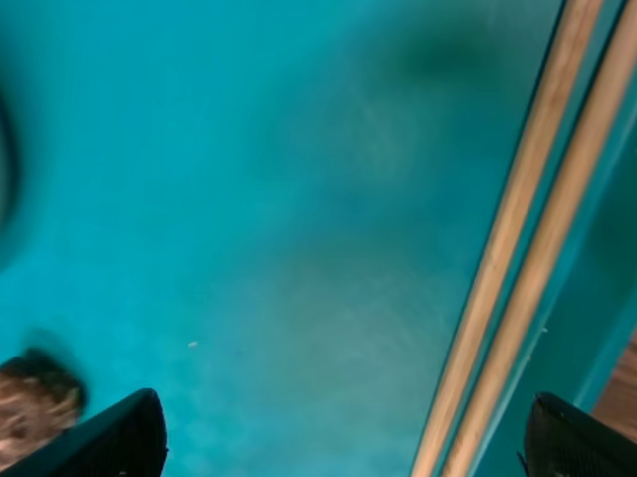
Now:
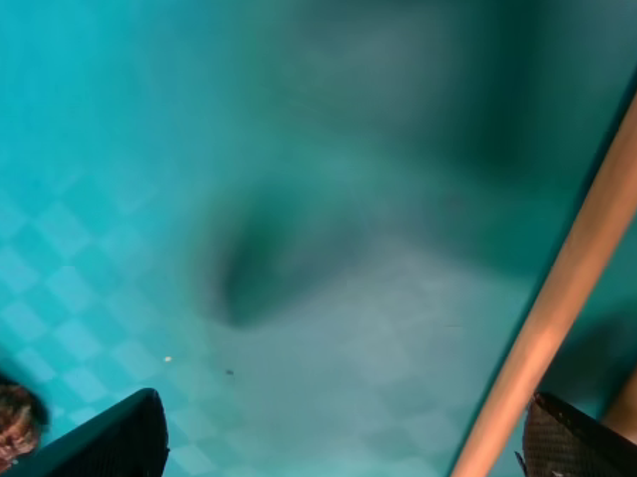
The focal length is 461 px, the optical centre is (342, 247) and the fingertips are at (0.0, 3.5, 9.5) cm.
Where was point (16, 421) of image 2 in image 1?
[66, 398]
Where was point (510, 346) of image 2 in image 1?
[455, 332]
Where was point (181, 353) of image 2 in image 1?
[203, 339]
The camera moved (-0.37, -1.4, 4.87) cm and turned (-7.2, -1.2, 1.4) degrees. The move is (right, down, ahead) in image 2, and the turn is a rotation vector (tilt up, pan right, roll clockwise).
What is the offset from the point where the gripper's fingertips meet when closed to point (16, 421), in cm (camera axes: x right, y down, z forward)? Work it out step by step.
In image 1: (66, 398)
Lens distortion: small
Without the rotation = (66, 398) rotated by (7.2, 1.2, -1.4) degrees = (91, 341)
Shift in y = 341 - 421 = -80 px
Pixels from centre = 341 - 247 = 94 px
Depth = (focal length · move down - pixels from centre · move ahead) / shift = (461 · (-1.4) - 94 · 4.87) / (-80) = (-645.4 - 457.78) / (-80) = -1103.18 / (-80) = 13.8 cm
Right of the camera ≈ -9.9 cm
Down from the camera ≈ 5.3 cm
Offset = (right, down, depth) - fingertips = (-9.9, 5.3, 13.8) - (0.0, 3.5, 9.5) = (-9.9, 1.8, 4.3) cm
Is that point where the fingertips would close? no
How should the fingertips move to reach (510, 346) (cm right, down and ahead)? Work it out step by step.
In image 1: (455, 332)
Lens distortion: small
Without the rotation = (455, 332) rotated by (7.2, 1.2, -1.4) degrees = (465, 271)
Shift in y = 271 - 346 = -75 px
Pixels from centre = 271 - 247 = 24 px
Depth = (focal length · move down - pixels from centre · move ahead) / shift = (461 · (-1.4) - 24 · 4.87) / (-75) = (-645.4 - 116.88) / (-75) = -762.28 / (-75) = 10.2 cm
Right of the camera = (x - centre x) · depth / focal length = (510 - 342) · 10.2 / 461 = 3.7 cm
Down from the camera = (y - centre y) · depth / focal length = (346 - 247) · 10.2 / 461 = 2.2 cm
Offset = (right, down, depth) - fingertips = (3.7, 2.2, 10.2) - (0.0, 3.5, 9.5) = (3.7, -1.3, 0.7) cm
Is that point where the fingertips would close? maybe
